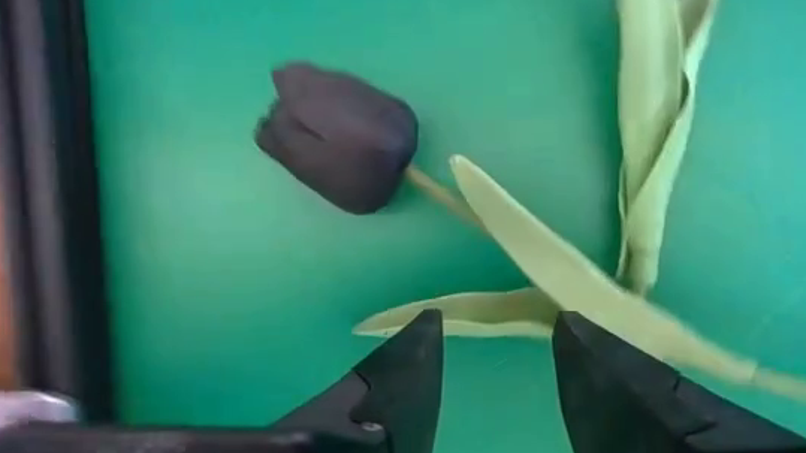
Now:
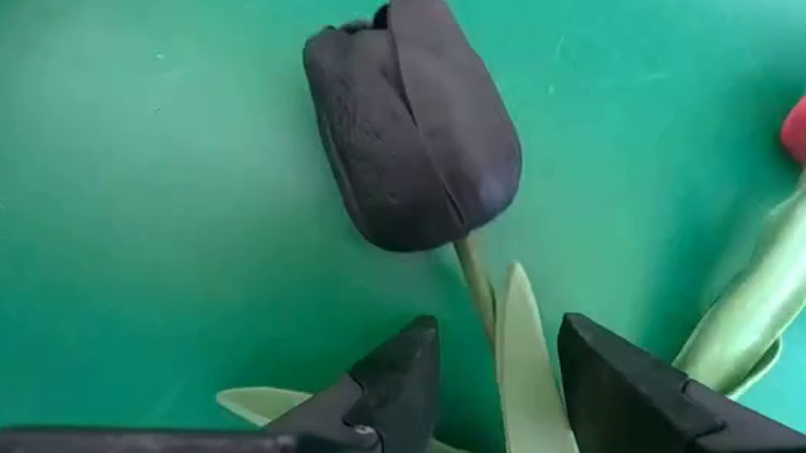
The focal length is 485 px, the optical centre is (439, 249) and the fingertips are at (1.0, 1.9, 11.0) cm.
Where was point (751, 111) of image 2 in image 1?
out of view
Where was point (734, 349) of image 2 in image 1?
[649, 109]
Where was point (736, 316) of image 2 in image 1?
[635, 84]
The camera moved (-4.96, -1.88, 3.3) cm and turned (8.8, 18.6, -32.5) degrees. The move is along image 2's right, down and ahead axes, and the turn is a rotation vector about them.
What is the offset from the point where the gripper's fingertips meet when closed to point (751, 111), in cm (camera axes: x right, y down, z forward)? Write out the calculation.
Same point in image 1: out of view, so can't triangulate
Estimated depth ≈ 13.1 cm
Right of the camera = (x - centre x) · depth / focal length = (751 - 439) · 13.1 / 485 = 8.4 cm
Down from the camera = (y - centre y) · depth / focal length = (111 - 249) · 13.1 / 485 = -3.7 cm
Offset = (right, down, depth) - fingertips = (8.4, -3.7, 13.1) - (1.0, 1.9, 11.0) = (7.4, -5.6, 2.1) cm
Is that point where the fingertips would close? no
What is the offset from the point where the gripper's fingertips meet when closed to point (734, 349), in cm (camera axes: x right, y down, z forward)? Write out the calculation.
Same point in image 1: (649, 109)
Lens distortion: small
Corrected for the turn = (649, 109) rotated by (-8.8, -18.6, 32.5) degrees = (502, 271)
Parallax in x = 502 - 734 = -232 px
Pixels from centre = 502 - 439 = 63 px
Depth = (focal length · move right - pixels from centre · move ahead) / parallax = (485 · (-4.96) - 63 · 3.3) / (-232) = (-2405.6 - 207.9) / (-232) = -2613.5 / (-232) = 11.3 cm
Right of the camera = (x - centre x) · depth / focal length = (734 - 439) · 11.3 / 485 = 6.9 cm
Down from the camera = (y - centre y) · depth / focal length = (349 - 249) · 11.3 / 485 = 2.3 cm
Offset = (right, down, depth) - fingertips = (6.9, 2.3, 11.3) - (1.0, 1.9, 11.0) = (5.9, 0.4, 0.3) cm
Is that point where the fingertips would close? no
